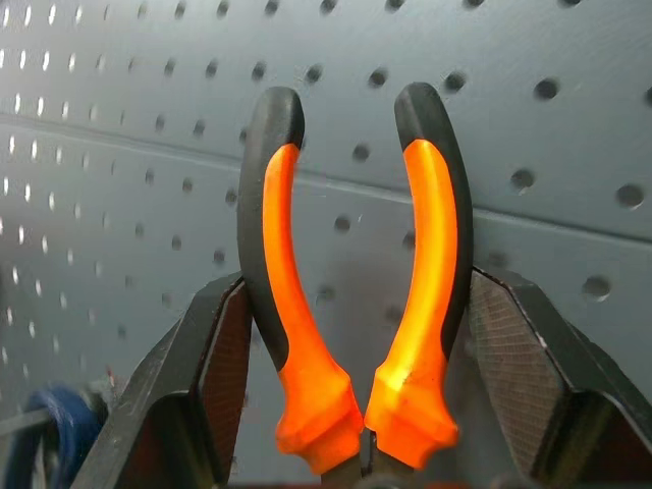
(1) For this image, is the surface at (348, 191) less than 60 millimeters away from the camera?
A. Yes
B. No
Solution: B
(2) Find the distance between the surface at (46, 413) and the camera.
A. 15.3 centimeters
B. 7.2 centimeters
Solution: A
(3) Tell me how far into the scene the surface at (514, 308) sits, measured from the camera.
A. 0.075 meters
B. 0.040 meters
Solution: A
